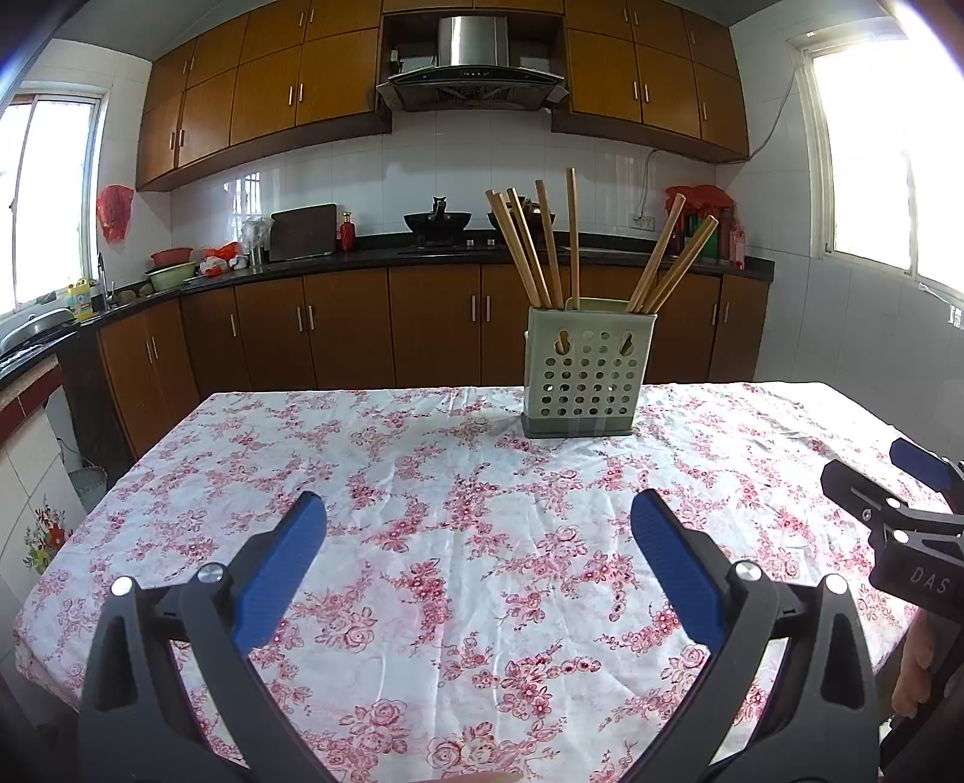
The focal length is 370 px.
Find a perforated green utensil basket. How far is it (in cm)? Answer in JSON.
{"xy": [587, 357], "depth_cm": 36.6}
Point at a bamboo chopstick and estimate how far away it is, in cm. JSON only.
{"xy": [647, 278], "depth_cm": 32.5}
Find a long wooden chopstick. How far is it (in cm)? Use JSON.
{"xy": [530, 292], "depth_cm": 33.5}
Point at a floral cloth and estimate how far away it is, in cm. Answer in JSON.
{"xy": [480, 615], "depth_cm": 20.4}
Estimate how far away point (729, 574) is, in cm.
6.3
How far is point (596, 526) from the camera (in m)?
0.28
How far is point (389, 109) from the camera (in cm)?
150.9
